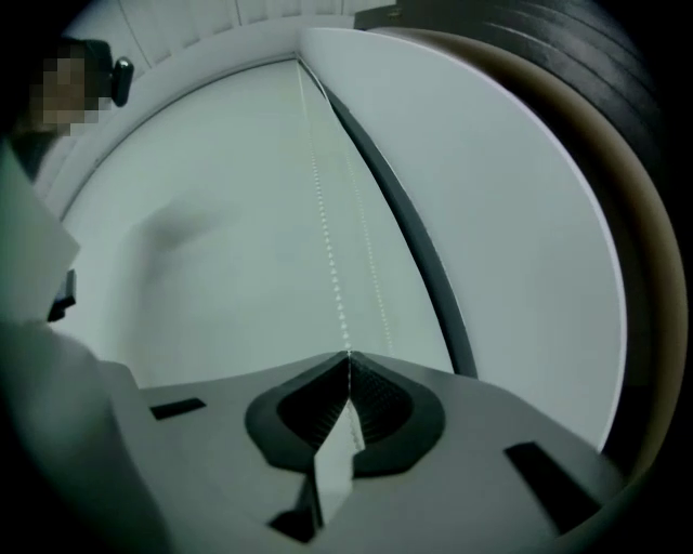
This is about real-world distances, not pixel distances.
The distance separating the spot at (x=370, y=400) and the spot at (x=347, y=365) is roughly 0.03 meters.
The spot at (x=370, y=400) is at a depth of 0.08 meters.
The camera is separated from the spot at (x=397, y=382) by 0.06 meters.
In the comparison between the spot at (x=347, y=365) and the spot at (x=405, y=391), the closer to the camera is the spot at (x=405, y=391).
